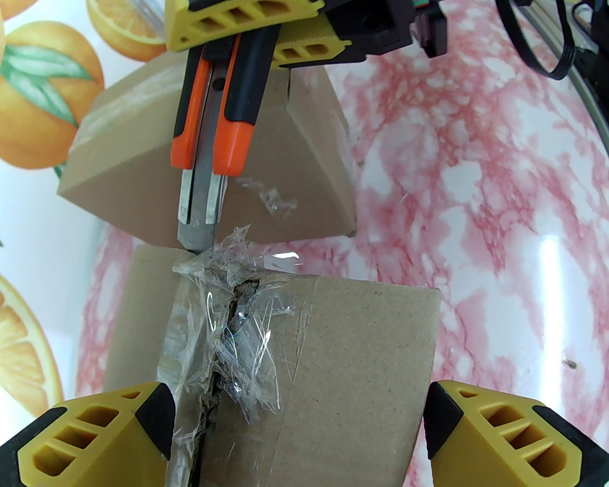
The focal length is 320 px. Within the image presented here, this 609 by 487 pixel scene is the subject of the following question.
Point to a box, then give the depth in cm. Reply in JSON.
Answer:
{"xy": [362, 341], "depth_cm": 9.3}

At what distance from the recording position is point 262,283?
4.31 inches

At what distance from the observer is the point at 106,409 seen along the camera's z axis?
0.223 ft

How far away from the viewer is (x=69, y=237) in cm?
40.2

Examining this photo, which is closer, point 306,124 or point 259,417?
point 259,417

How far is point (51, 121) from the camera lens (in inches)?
13.75

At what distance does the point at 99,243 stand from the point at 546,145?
0.612 m

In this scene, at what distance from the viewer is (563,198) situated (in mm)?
215

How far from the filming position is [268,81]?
0.500 ft

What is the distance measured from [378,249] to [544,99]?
280 mm

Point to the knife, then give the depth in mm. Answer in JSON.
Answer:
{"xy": [238, 94], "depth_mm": 97}

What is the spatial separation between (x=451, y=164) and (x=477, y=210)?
54 millimetres

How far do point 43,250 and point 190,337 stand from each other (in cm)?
42.3

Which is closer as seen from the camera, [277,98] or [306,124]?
[277,98]

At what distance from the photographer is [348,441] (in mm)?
82

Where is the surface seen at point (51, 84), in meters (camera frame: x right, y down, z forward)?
(-0.391, -0.255, 0.333)

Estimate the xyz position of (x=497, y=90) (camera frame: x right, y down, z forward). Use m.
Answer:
(0.231, -0.178, 0.277)

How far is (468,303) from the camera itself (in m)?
0.226

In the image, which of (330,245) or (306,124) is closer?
(306,124)
